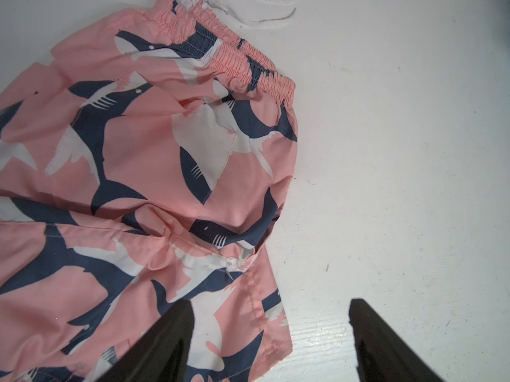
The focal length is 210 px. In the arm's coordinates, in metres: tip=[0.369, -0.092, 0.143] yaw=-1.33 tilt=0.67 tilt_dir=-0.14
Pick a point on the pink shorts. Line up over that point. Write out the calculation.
Pink shorts: pixel (134, 146)
Spot straight below the gripper: (240, 262)
Gap right in the picture ≈ -0.089 m
Gap up in the picture ≈ 0.092 m
Picture right, in the arm's axes = (cos(yaw), sin(yaw)) = (cos(-1.33), sin(-1.33)) = (0.238, -0.971)
Picture up, in the arm's axes = (-sin(yaw), cos(yaw)) = (0.971, 0.238)
Move = gap right * picture right + gap up * picture up = -0.089 * (0.238, -0.971) + 0.092 * (0.971, 0.238) = (0.068, 0.108) m
New position = tip + move = (0.369, -0.092) + (0.068, 0.108) = (0.437, 0.016) m
Distance to move = sqrt(0.068^2 + 0.108^2) = 0.128 m
Lined up before moving (within 0.02 m)? 0.128 >= 0.02, so no
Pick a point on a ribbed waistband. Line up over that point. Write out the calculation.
Ribbed waistband: pixel (207, 41)
Spot straight below the gripper: (240, 262)
Gap right in the picture ≈ -0.037 m
Gap up in the picture ≈ 0.185 m
Picture right, in the arm's axes = (cos(yaw), sin(yaw)) = (cos(-1.33), sin(-1.33)) = (0.238, -0.971)
Picture up, in the arm's axes = (-sin(yaw), cos(yaw)) = (0.971, 0.238)
Move = gap right * picture right + gap up * picture up = -0.037 * (0.238, -0.971) + 0.185 * (0.971, 0.238) = (0.171, 0.080) m
New position = tip + move = (0.369, -0.092) + (0.171, 0.080) = (0.540, -0.012) m
Distance to move = sqrt(0.171^2 + 0.080^2) = 0.189 m
Lined up before moving (within 0.02 m)? 0.189 >= 0.02, so no
